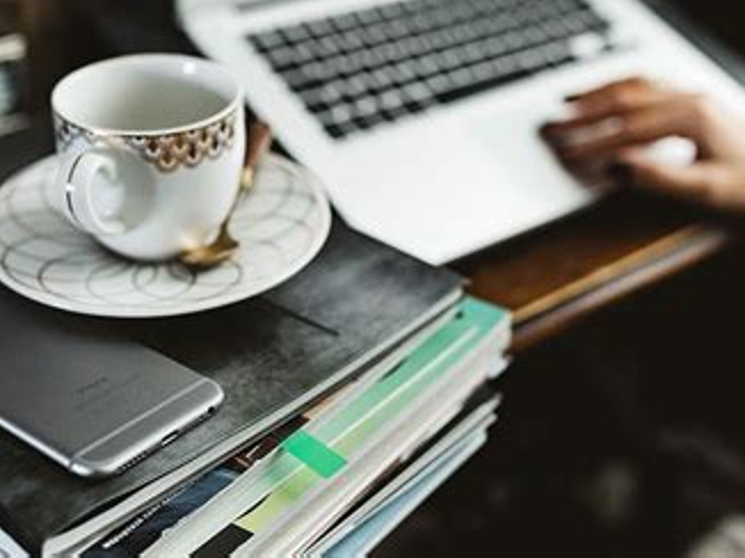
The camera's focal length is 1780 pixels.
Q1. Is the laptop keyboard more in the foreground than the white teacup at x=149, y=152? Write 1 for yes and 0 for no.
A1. 0

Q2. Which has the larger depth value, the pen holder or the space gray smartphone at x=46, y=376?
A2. the pen holder

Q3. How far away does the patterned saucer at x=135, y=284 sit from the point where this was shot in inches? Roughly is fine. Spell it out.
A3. thirty-one inches

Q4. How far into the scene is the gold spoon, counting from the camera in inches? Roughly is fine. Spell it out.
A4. thirty-four inches

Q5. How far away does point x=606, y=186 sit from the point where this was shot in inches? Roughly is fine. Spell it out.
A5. thirty-eight inches

